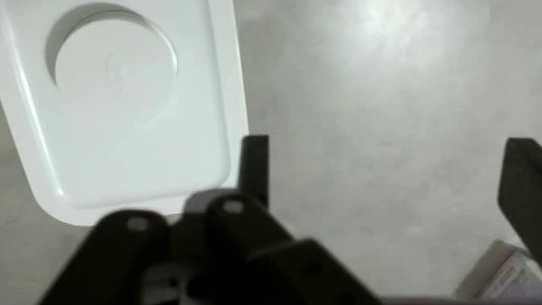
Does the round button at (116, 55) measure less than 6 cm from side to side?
yes
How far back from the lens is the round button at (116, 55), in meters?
0.245
